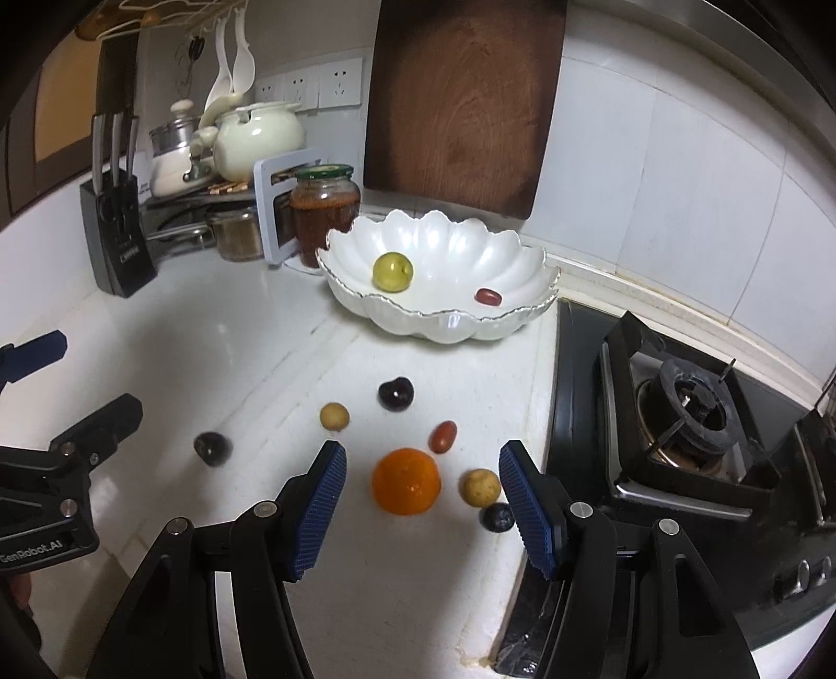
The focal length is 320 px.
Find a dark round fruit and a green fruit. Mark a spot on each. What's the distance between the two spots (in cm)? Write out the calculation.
Dark round fruit: pixel (396, 395), depth ≈ 25.4 cm
Green fruit: pixel (393, 269), depth ≈ 36.0 cm
Difference in the image plane ≈ 13.2 cm
Depth difference = 36.0 − 25.4 = 10.6 cm
Straight-line distance = √(difference in the image plane² + depth difference²) = √(13.2² + 10.6²) = 16.9 cm
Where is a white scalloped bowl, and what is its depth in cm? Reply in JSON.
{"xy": [457, 258], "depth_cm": 46.0}
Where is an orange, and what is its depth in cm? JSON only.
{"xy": [405, 479], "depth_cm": 18.4}
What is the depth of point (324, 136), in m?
0.45
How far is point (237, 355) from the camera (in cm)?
29.8
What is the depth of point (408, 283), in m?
0.38
